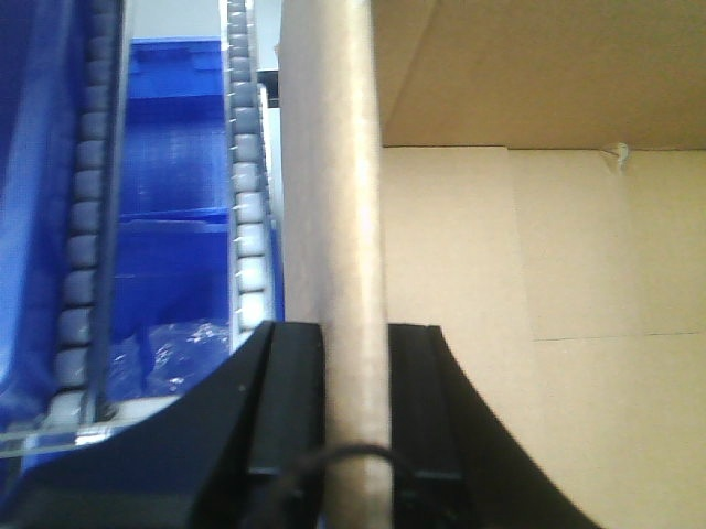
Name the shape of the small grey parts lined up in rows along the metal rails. Round rollers
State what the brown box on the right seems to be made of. Cardboard
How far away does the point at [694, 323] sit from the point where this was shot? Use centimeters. 35.5 cm.
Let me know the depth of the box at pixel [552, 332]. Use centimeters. 33.3 cm.
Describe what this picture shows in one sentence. A close view of an open, empty brown cardboard box beside rows of grey rollers and blue plastic containers, with dark gripper fingers at the bottom.
